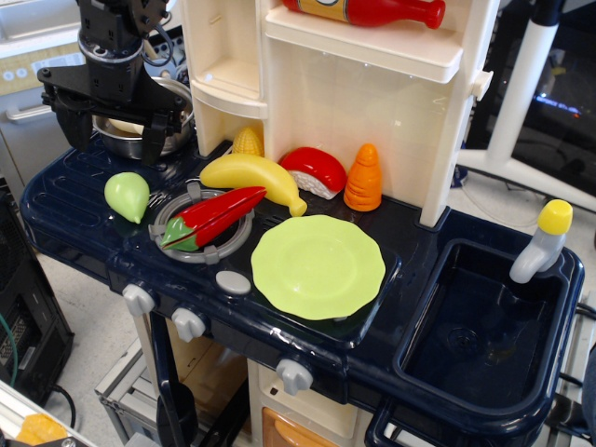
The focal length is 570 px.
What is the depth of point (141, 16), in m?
0.342
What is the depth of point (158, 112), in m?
0.416
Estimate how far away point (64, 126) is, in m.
0.421
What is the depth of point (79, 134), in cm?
43.6
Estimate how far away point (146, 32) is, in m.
0.360
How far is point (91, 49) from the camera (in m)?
0.358
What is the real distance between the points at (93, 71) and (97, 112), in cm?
4.8
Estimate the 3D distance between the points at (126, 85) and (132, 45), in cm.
2.9
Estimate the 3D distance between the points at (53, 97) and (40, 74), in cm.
1.9
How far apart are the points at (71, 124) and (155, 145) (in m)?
0.062
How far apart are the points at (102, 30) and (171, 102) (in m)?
0.075
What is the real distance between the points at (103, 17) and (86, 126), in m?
0.132
